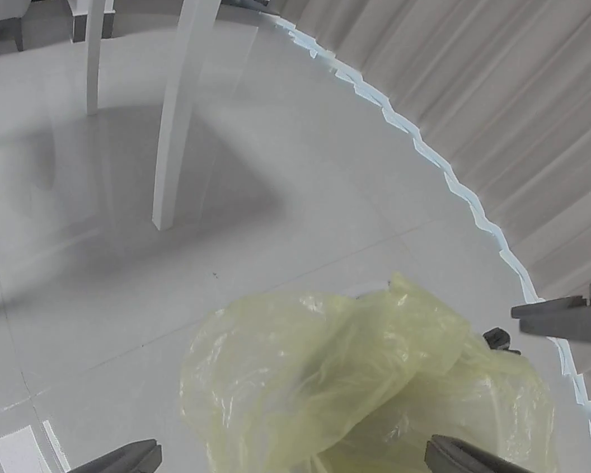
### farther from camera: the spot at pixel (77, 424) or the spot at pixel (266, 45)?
The spot at pixel (266, 45).

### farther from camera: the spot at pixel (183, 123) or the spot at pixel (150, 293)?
The spot at pixel (150, 293).

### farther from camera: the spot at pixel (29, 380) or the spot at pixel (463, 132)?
The spot at pixel (463, 132).

